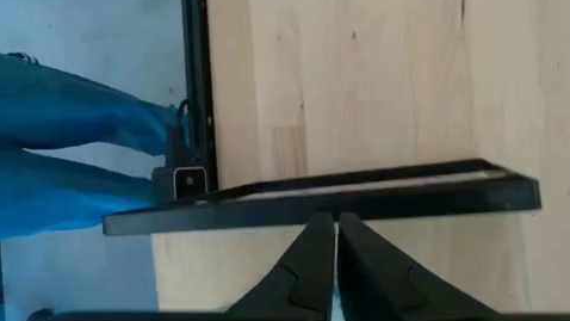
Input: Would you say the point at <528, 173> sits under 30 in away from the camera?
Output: Yep
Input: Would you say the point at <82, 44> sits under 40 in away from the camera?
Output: Nope
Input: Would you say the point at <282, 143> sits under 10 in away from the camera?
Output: Nope
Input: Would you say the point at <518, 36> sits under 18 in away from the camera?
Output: Yep
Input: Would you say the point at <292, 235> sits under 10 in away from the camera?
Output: Yep
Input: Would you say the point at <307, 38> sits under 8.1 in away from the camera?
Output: Nope
